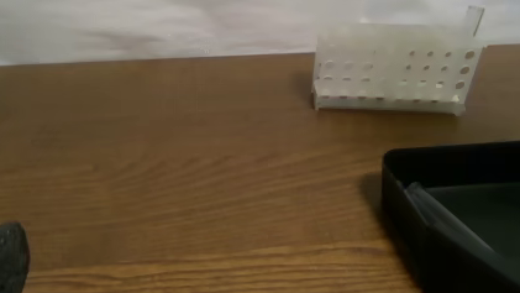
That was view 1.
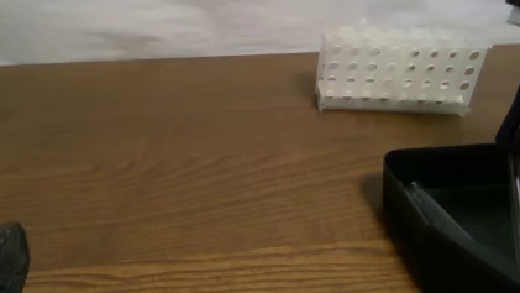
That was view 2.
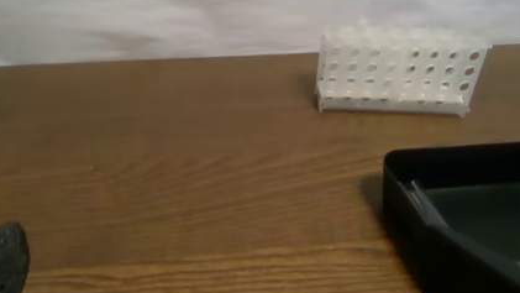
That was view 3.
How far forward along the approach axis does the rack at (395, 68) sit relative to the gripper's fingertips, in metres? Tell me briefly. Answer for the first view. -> 0.379m more.
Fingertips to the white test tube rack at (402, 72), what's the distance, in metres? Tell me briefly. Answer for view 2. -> Around 0.444m, I'd say.
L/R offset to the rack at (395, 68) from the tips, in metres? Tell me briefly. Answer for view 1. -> Estimate: 0.199m to the right.
